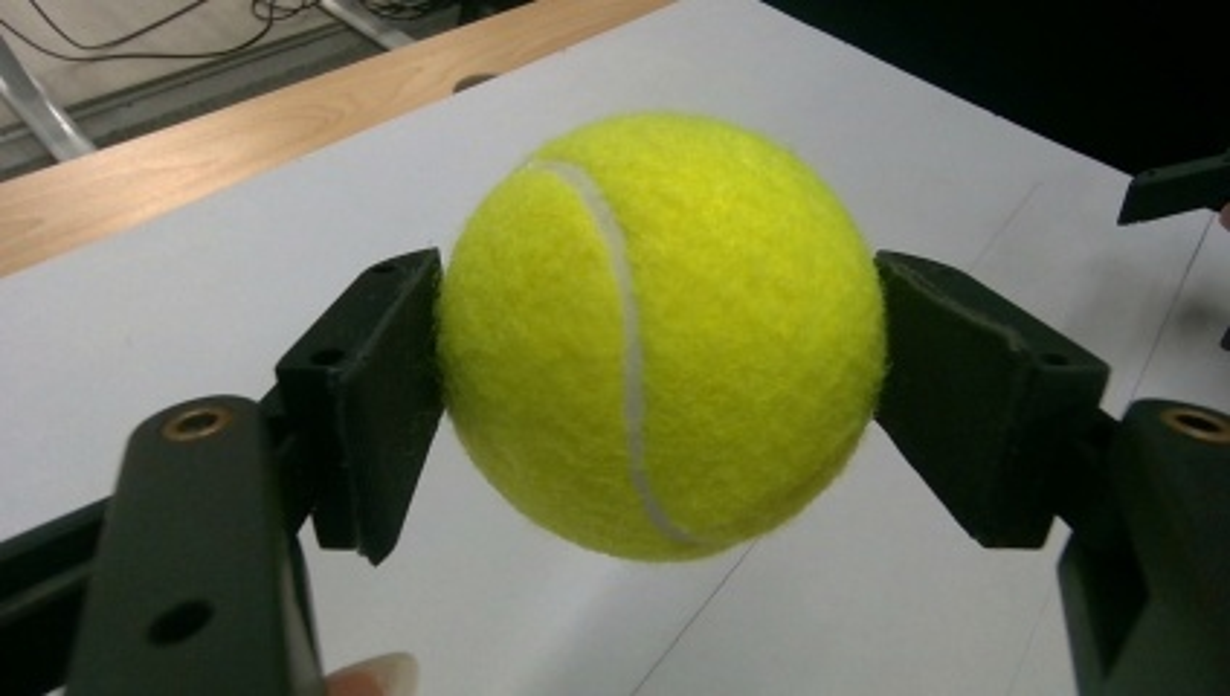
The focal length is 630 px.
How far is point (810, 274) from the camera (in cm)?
8.1
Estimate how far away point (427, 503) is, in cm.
22.3
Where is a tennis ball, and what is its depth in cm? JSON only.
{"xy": [659, 340], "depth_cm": 7.7}
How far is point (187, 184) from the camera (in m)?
0.34
